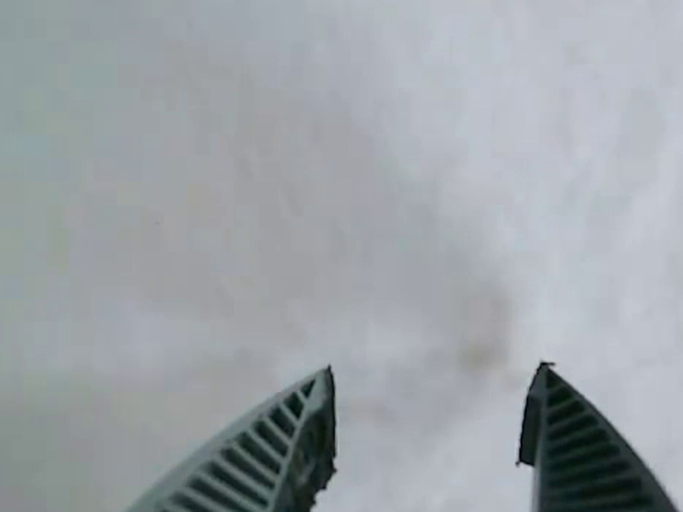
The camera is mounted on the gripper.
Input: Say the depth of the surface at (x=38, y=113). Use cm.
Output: Estimated at 13.0 centimetres.
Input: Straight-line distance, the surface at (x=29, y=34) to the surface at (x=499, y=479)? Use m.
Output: It's about 0.126 metres.
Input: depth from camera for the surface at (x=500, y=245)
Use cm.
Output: That's 12.8 centimetres.
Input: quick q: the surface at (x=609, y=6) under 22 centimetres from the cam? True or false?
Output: true
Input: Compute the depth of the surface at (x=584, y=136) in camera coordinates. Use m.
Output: 0.125 metres.
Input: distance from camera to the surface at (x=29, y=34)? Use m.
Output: I'd estimate 0.129 metres.
